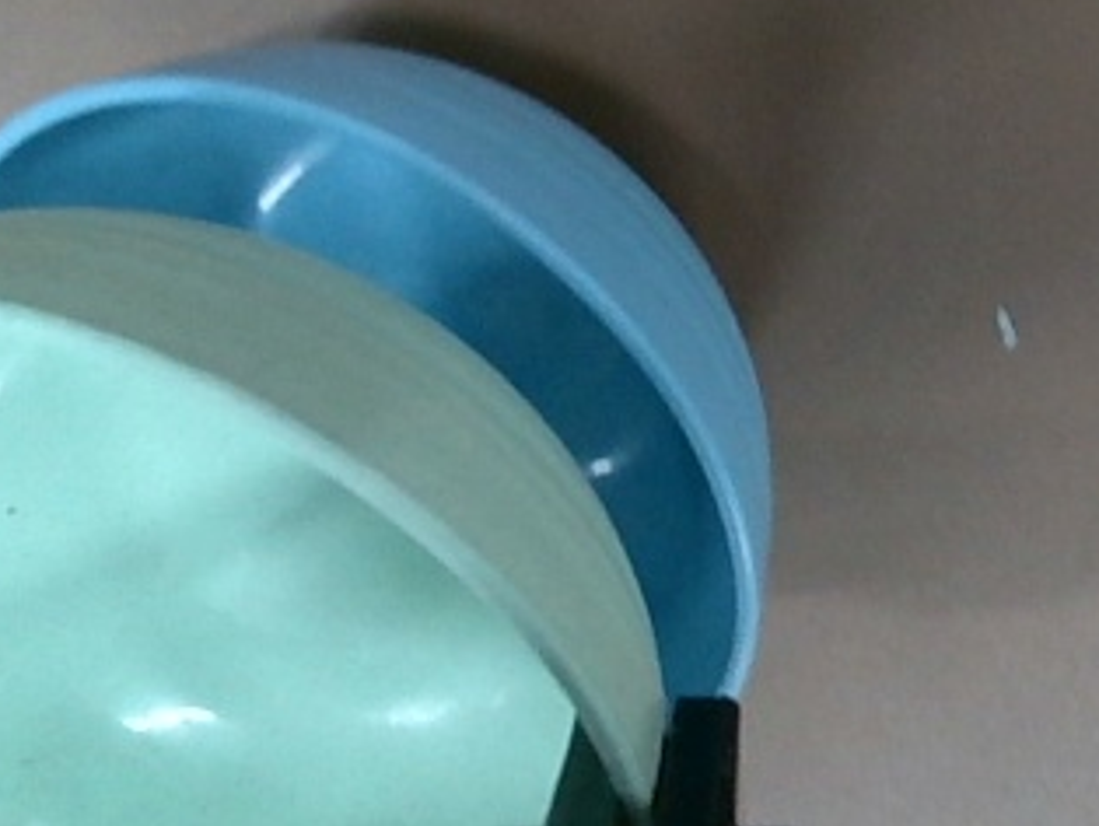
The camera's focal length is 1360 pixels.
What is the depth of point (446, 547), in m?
0.12
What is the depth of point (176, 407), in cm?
20.1
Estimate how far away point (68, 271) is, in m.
0.13
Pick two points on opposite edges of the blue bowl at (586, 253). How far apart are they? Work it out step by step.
Actual span ≈ 11.1 cm
Edges: (127, 78), (767, 506)
Span in pixels = √((767 - 127)² + (506 - 78)²) = 770 px
